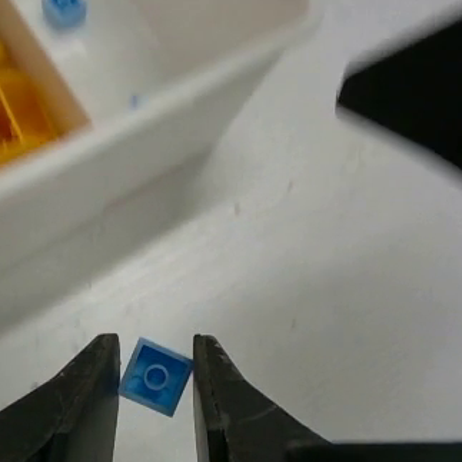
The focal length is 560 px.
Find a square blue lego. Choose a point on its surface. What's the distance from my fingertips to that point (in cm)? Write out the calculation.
Where the fingertips would meet: at (164, 348), depth ≈ 14.9 cm
Square blue lego: at (156, 375), depth ≈ 14.8 cm
Ahead = object depth - fingertip depth = 14.8 - 14.9 = -0.1 cm
Right of the fingertips ≈ -0.2 cm
Down from the fingertips ≈ 0.7 cm
Straight-line distance = √(ahead² + right² + down²) = √((-0.1)² + (-0.2)² + 0.7²) = 0.7 cm
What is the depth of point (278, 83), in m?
0.30
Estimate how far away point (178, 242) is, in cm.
26.9
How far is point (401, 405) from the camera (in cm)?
27.1
